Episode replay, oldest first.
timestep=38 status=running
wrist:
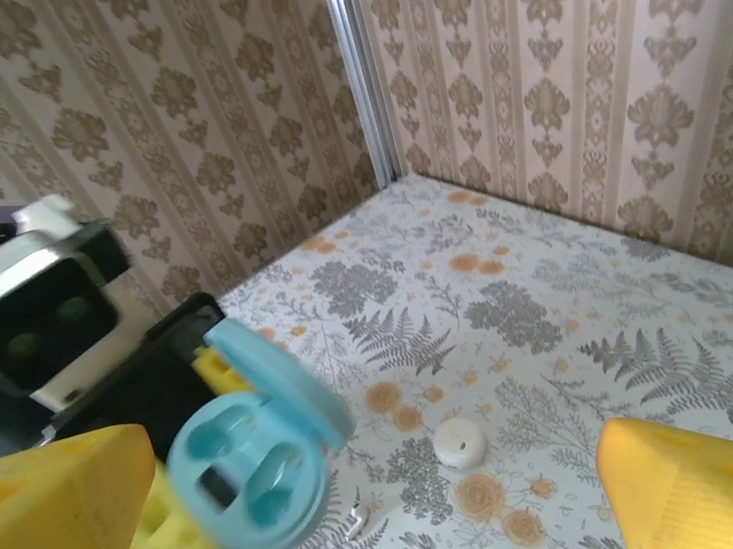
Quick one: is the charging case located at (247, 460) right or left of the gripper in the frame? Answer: left
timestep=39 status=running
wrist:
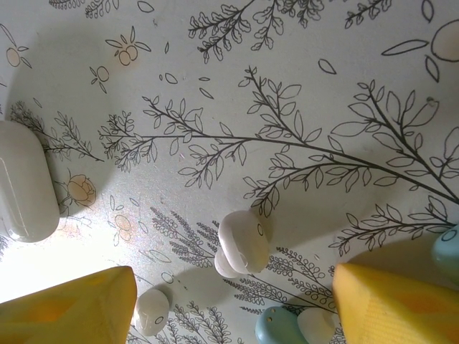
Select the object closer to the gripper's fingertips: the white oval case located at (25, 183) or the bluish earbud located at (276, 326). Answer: the bluish earbud
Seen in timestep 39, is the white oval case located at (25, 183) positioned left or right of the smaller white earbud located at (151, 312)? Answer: left
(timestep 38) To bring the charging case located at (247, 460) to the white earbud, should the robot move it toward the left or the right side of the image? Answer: right
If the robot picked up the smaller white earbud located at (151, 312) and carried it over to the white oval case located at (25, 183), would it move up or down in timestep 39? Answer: up
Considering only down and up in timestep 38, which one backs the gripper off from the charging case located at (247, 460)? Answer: up
